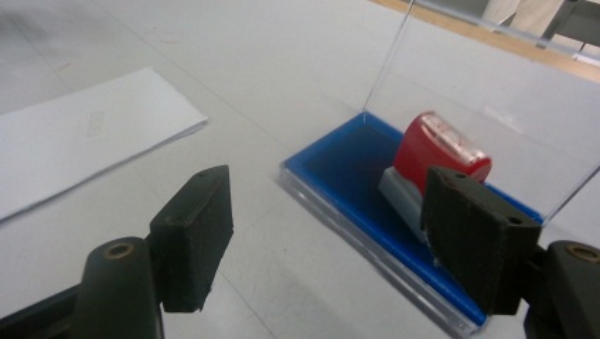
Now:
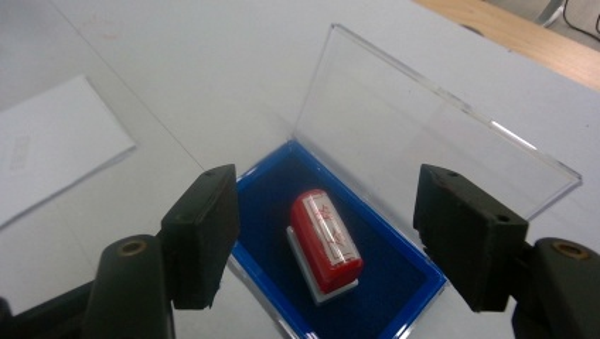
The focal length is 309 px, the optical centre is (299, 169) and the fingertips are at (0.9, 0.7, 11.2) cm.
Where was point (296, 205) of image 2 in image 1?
[407, 132]
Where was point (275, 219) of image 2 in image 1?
[363, 172]
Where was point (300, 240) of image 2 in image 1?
[405, 173]
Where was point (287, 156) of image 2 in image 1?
[362, 125]
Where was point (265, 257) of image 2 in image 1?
[359, 202]
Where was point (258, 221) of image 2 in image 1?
[346, 172]
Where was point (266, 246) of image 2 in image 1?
[360, 192]
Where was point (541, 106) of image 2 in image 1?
[573, 99]
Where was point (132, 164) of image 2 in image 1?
[206, 135]
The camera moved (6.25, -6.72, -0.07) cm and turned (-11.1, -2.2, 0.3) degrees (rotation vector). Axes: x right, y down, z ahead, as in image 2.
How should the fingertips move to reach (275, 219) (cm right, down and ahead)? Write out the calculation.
Match in image 1: (363, 172)
Lens distortion: small
Without the rotation = (363, 172) rotated by (11.1, 2.2, -0.3) degrees = (377, 111)
Disparity in y = 111 − 219 = -108 px
Pixels from centre = 111 − 169 = -58 px
Depth = (focal length × move down − pixels from centre × move ahead) ÷ disparity = (309 × (-6.72) − (-58) × (-0.07)) ÷ (-108) = (-2076.48 − 4.06) ÷ (-108) = -2080.54 ÷ (-108) = 19.3 cm
Right of the camera = (x − centre x) × depth ÷ focal length = (275 − 299) × 19.3 ÷ 309 = -1.5 cm
Down from the camera = (y − centre y) × depth ÷ focal length = (219 − 169) × 19.3 ÷ 309 = 3.1 cm
From the fingertips = (right, down, depth) − fingertips = (-1.5, 3.1, 19.3) − (0.9, 0.7, 11.2) = (-2.4, 2.4, 8.1) cm
Would the fingertips close on that exact spot? no
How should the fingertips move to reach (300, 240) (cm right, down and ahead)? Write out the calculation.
Match in image 1: (405, 173)
Lens distortion: small
Without the rotation = (405, 173) rotated by (11.1, 2.2, -0.3) degrees = (420, 112)
Disparity in y = 112 − 240 = -128 px
Pixels from centre = 112 − 169 = -57 px
Depth = (focal length × move down − pixels from centre × move ahead) ÷ disparity = (309 × (-6.72) − (-57) × (-0.07)) ÷ (-128) = (-2076.48 − 3.99) ÷ (-128) = -2080.47 ÷ (-128) = 16.3 cm
Right of the camera = (x − centre x) × depth ÷ focal length = (300 − 299) × 16.3 ÷ 309 = 0.1 cm
Down from the camera = (y − centre y) × depth ÷ focal length = (240 − 169) × 16.3 ÷ 309 = 3.7 cm
From the fingertips = (right, down, depth) − fingertips = (0.1, 3.7, 16.3) − (0.9, 0.7, 11.2) = (-0.8, 3.0, 5.1) cm
Would the fingertips close on that exact spot? no
